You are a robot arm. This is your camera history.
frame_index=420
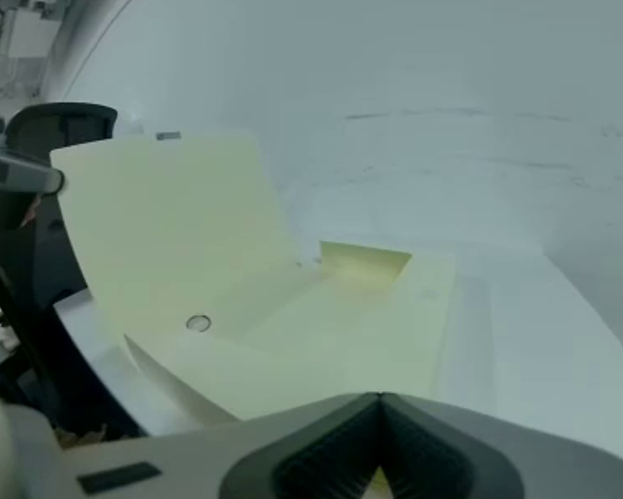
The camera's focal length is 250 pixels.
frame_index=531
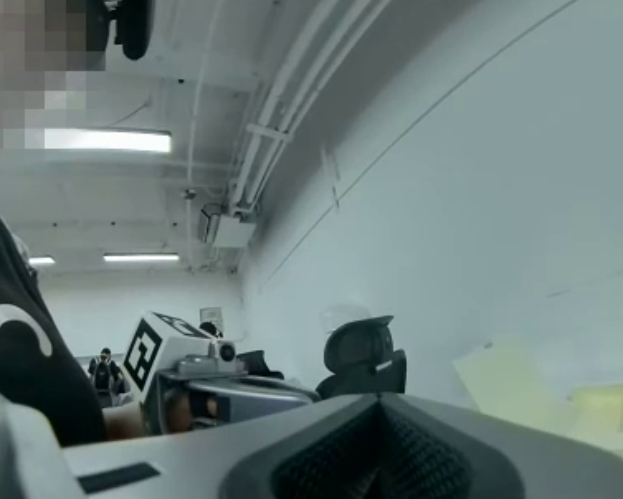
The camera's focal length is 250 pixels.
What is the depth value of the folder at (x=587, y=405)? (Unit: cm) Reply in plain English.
The folder at (x=587, y=405) sits about 30.0 cm away.
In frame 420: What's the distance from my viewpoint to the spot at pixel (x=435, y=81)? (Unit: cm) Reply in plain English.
I'd say 46.8 cm.
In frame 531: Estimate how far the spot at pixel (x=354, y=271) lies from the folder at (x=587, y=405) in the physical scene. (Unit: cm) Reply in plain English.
It's about 149.3 cm.
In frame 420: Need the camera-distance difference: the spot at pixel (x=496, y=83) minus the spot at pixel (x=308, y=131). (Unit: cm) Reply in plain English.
Something like -28.6 cm.
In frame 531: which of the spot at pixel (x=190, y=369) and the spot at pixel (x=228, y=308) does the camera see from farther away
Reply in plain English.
The farther one is the spot at pixel (x=228, y=308).
